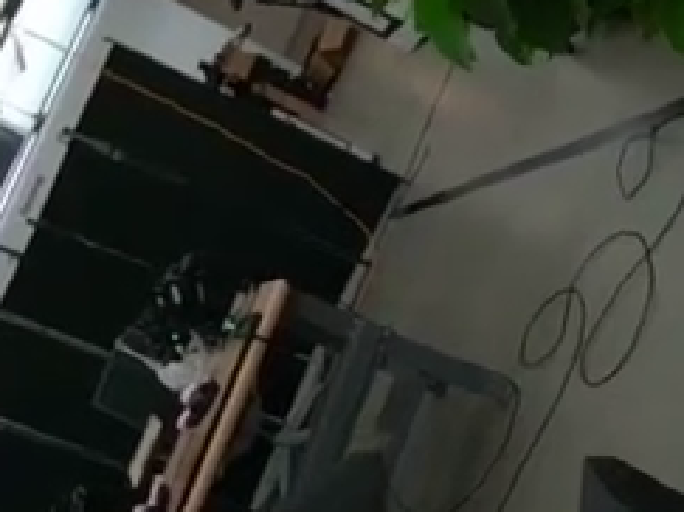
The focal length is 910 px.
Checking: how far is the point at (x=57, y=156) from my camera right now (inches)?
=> It's 158.3 in away.
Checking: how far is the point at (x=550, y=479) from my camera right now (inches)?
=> It's 99.9 in away.
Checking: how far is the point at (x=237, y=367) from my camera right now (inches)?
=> It's 105.1 in away.
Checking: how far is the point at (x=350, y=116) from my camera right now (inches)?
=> It's 211.3 in away.
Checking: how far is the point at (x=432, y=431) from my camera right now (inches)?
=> It's 134.0 in away.
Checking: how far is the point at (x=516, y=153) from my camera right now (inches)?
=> It's 157.7 in away.
